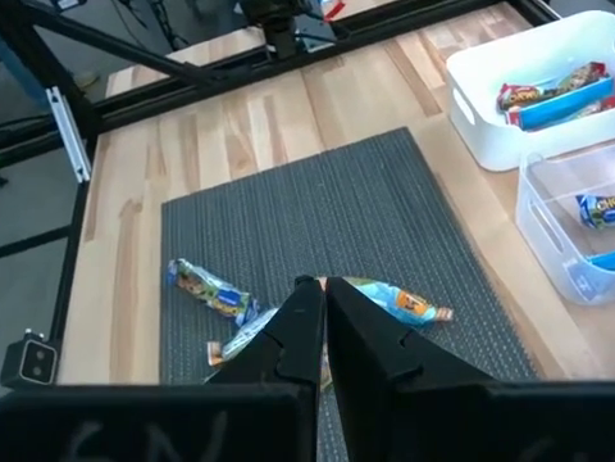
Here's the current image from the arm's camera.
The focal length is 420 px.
Tell me how far it is between pixel (5, 82) and pixel (238, 121). In inches, please. Roughly 117.5 inches
Guess how far pixel (533, 256) is from the lens. In inches, please. Roughly 16.8 inches
Pixel (238, 121) and pixel (28, 230): which one is nearer to the camera? Pixel (238, 121)
Pixel (130, 330) — depth (inches)? Roughly 18.8 inches
From the camera's point of view, which is nearer: pixel (5, 82) or pixel (523, 200)? Pixel (523, 200)
i need the depth for pixel (218, 313)
In inches, please. Roughly 18.3 inches
